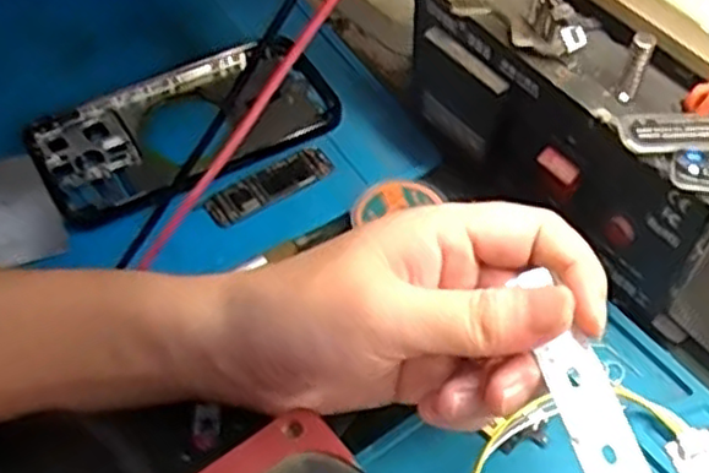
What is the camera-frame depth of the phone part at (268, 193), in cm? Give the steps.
Edges: (209, 217), (327, 157)
True size parallel to the image plane: about 6.5 cm
Apparent size = sqrt((327 - 209)^2 + (217 - 157)^2) = 132 px
Focal length: about 810 px
Distance = focal length * true size / apparent size = 810 * 6.5 / 132 = 39.9 cm
